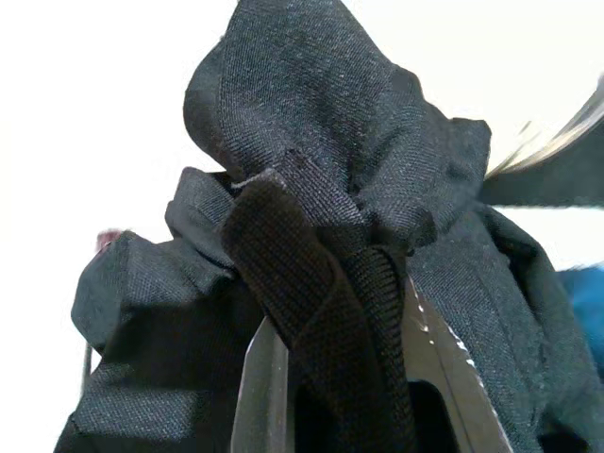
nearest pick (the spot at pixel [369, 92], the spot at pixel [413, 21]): the spot at pixel [369, 92]
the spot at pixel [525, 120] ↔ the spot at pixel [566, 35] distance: 7 centimetres
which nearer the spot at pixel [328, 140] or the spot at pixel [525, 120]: the spot at pixel [328, 140]
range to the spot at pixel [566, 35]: 24 centimetres
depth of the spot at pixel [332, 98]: 12 centimetres
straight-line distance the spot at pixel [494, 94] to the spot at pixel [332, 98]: 24 centimetres
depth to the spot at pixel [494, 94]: 29 centimetres
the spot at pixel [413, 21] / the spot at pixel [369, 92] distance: 23 centimetres
